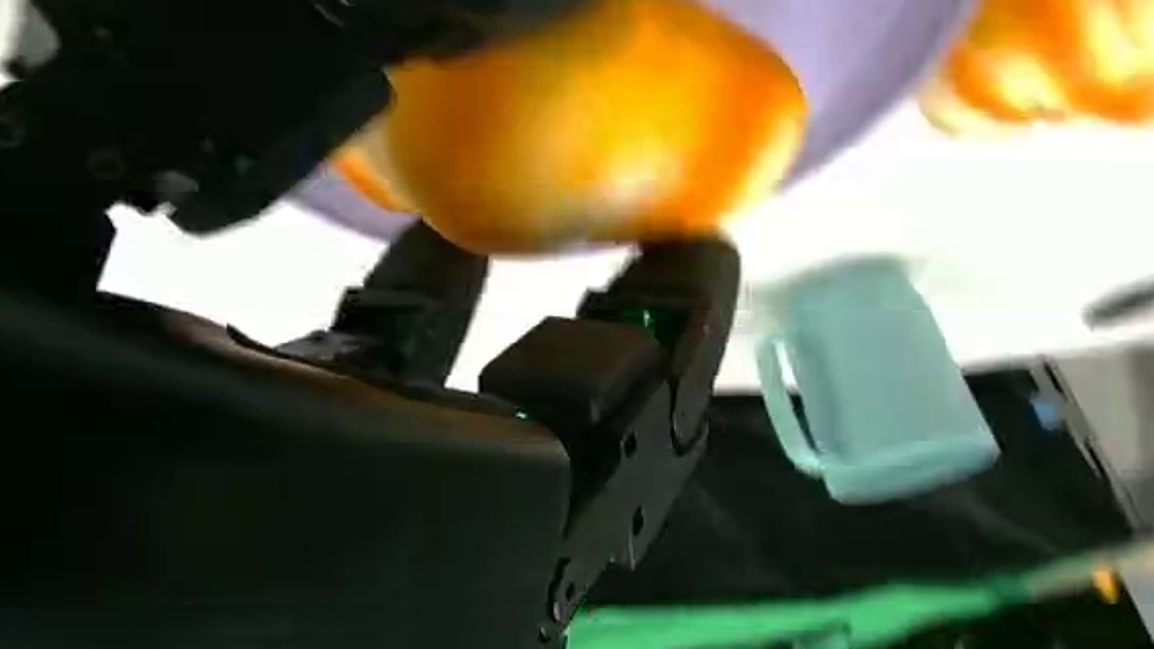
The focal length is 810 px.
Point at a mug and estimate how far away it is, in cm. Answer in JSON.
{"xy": [893, 427], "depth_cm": 34.4}
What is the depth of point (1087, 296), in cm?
47.9
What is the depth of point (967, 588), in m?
0.849
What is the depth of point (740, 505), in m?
0.783
